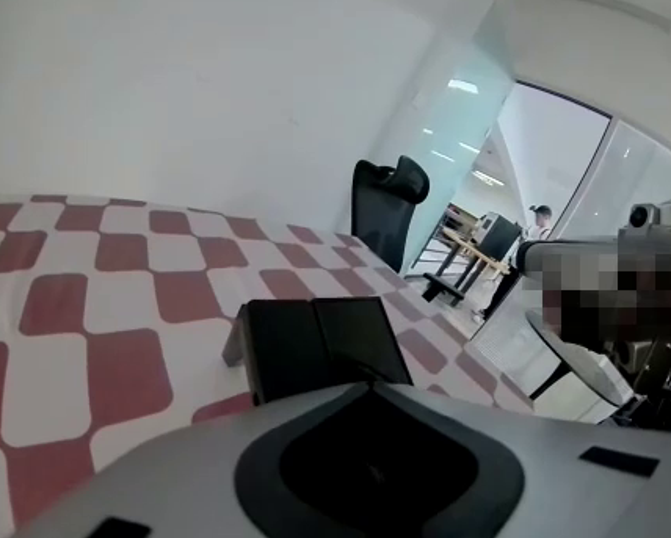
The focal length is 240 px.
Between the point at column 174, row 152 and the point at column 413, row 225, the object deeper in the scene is the point at column 413, row 225.
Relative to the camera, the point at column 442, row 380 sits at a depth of 0.290 metres.
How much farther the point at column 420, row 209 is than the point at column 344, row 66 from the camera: 0.895 metres.
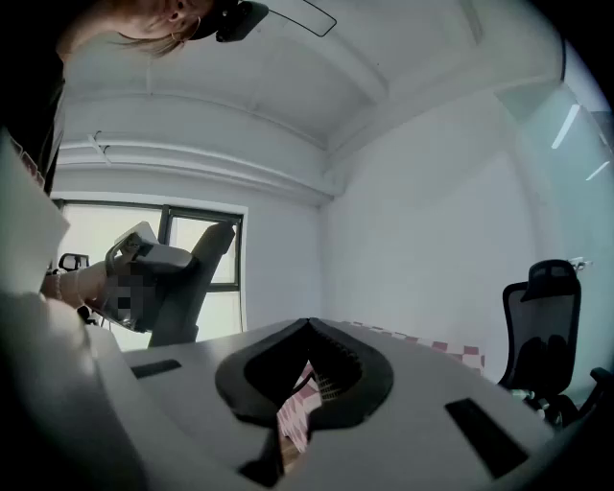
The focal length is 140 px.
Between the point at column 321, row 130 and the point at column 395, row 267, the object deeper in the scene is the point at column 321, row 130.
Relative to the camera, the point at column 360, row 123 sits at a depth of 1.557 metres.
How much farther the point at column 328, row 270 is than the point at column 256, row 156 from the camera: 0.706 metres.
